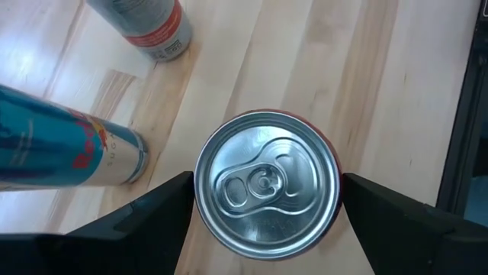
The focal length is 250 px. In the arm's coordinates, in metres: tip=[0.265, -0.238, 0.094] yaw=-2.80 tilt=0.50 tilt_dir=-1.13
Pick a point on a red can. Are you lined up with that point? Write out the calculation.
Red can: at (266, 182)
Going straight down, the gripper lands at: (269, 182)
Error right in the image ≈ -0.001 m
Error up in the image ≈ 0.000 m
Image right, in the arm's axes = (cos(yaw), sin(yaw)) = (cos(-2.80), sin(-2.80)) = (-0.942, -0.335)
Image up, in the arm's axes = (-sin(yaw), cos(yaw)) = (0.335, -0.942)
Move = error right × image right + error up × image up = -0.001 × (-0.942, -0.335) + 0.000 × (0.335, -0.942) = (0.001, 0.000) m
Target = tip + move = (0.265, -0.238) + (0.001, 0.000) = (0.266, -0.238) m
Length of the move = √(0.001² + 0.000²) = 0.001 m
Lined up (within 0.02 m)? 0.001 < 0.02, so yes
